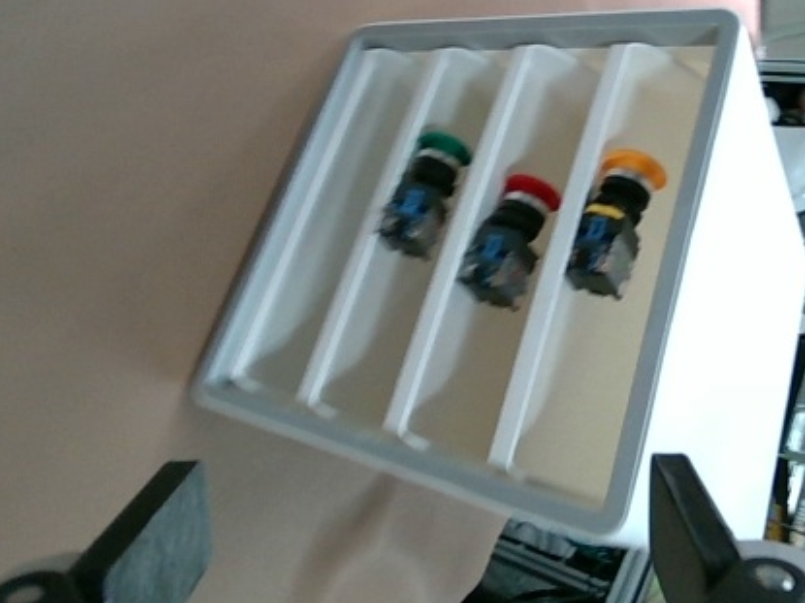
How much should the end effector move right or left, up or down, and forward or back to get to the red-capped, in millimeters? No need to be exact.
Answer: I'd say 28 mm right, 11 mm up and 277 mm forward.
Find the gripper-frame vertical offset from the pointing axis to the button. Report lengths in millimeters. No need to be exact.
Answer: A correction of 29 mm up.
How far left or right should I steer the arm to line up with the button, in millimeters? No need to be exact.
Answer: 82 mm right, more or less.
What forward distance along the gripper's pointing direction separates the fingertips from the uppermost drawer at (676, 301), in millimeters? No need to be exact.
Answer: Roughly 187 mm.
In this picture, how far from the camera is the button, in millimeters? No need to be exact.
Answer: Approximately 403 mm.
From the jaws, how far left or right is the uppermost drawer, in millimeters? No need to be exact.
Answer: Just about 102 mm right.
